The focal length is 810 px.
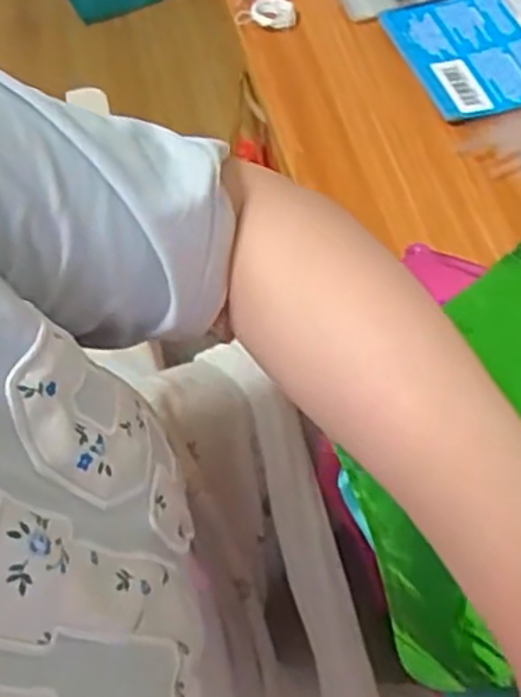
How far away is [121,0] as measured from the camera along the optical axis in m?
1.77

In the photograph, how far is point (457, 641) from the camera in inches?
14.73

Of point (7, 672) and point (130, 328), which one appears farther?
point (130, 328)

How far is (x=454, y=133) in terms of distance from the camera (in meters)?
0.53

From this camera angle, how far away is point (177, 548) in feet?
1.14

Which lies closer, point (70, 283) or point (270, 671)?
point (70, 283)

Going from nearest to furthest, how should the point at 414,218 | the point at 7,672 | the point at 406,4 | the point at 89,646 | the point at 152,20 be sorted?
the point at 7,672
the point at 89,646
the point at 414,218
the point at 406,4
the point at 152,20

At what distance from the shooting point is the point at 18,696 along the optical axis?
0.824 feet

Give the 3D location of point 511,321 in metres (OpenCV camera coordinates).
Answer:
(0.142, -0.015, 0.451)

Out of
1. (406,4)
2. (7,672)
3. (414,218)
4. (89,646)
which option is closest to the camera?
(7,672)

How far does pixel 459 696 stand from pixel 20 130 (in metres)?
0.31

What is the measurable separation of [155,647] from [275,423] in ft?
1.19

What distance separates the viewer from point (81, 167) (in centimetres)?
33.0

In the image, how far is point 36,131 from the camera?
0.32 metres

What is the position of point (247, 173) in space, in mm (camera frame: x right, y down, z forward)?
(-6, -86, 392)

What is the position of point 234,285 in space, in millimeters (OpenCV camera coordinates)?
(-12, -30, 380)

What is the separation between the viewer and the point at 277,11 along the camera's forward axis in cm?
58.6

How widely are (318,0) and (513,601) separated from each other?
1.573 feet

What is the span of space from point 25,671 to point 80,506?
59mm

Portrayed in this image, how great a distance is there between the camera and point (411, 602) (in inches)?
15.15

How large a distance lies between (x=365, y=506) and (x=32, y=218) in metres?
0.22

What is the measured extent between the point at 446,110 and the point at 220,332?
0.29 m

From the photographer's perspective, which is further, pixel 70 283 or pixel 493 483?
pixel 70 283
